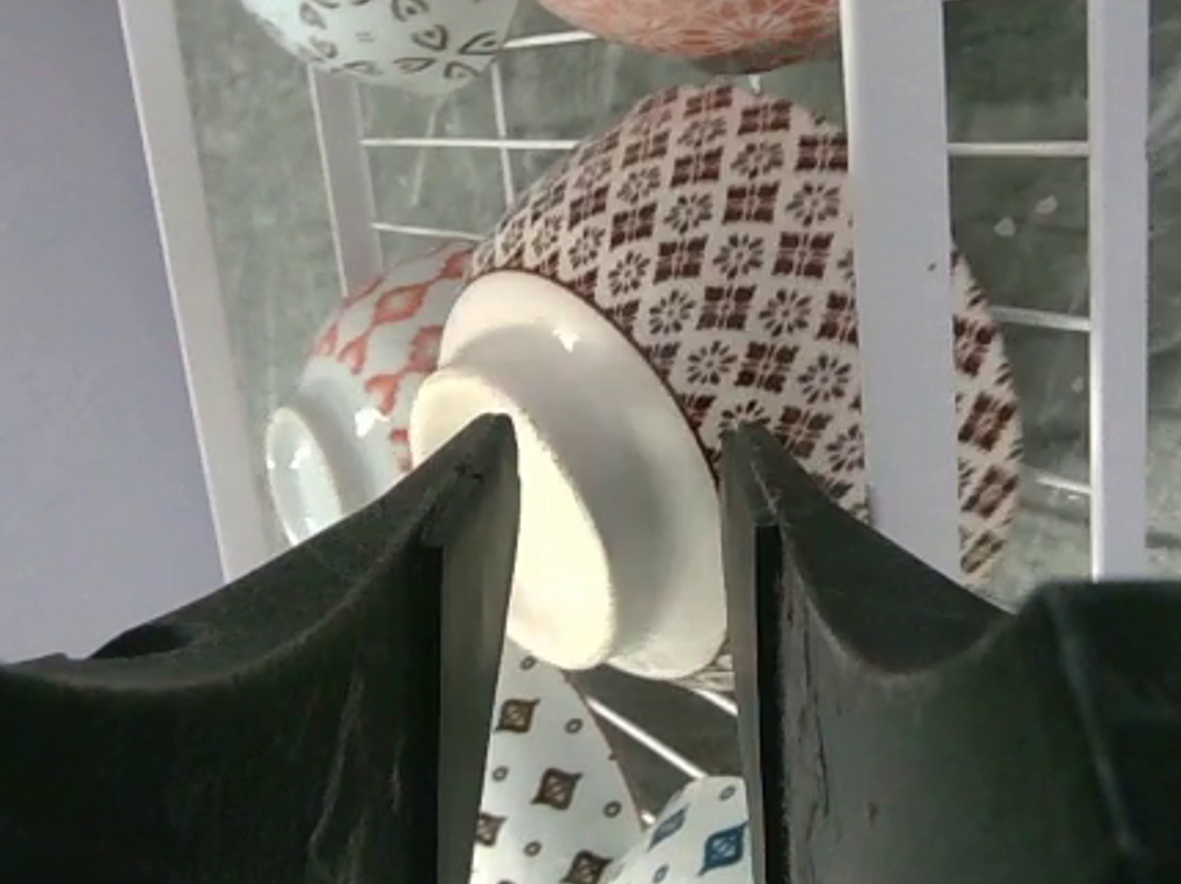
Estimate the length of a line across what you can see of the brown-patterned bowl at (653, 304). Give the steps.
True span ≈ 9.4 cm
Edges: (620, 121), (650, 677)
Span in the image = √((650 − 620)² + (677 − 121)²) = 557 px
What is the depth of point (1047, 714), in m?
0.039
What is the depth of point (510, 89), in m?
0.354
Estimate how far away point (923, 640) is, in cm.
7.3
